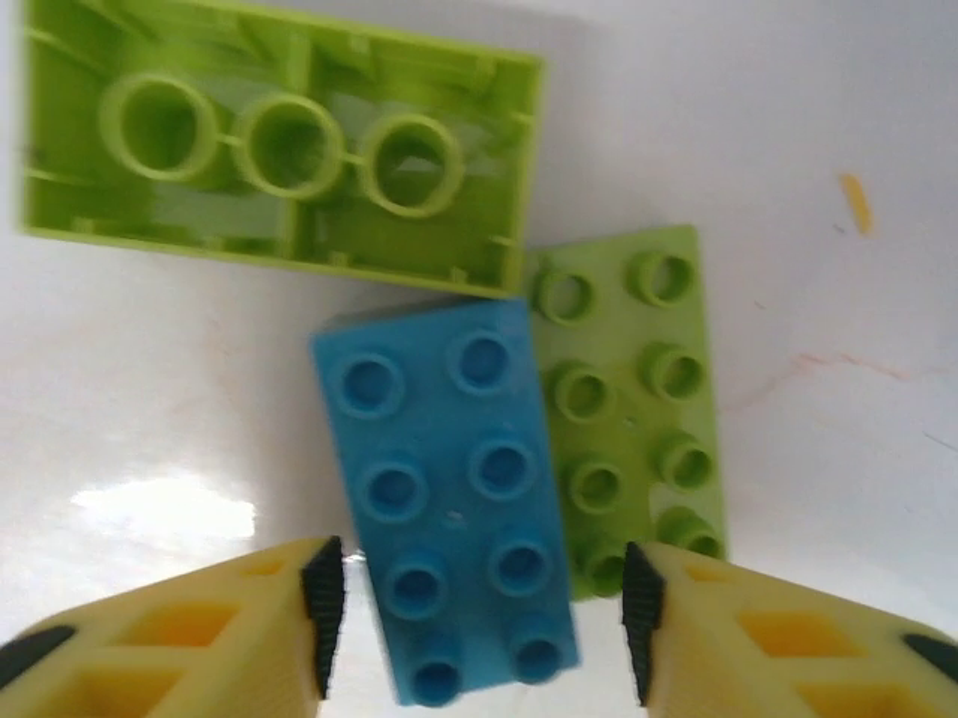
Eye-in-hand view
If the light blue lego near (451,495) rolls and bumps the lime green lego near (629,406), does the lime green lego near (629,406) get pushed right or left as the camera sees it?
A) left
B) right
B

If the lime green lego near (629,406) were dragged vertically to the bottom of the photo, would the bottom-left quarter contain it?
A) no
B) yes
A

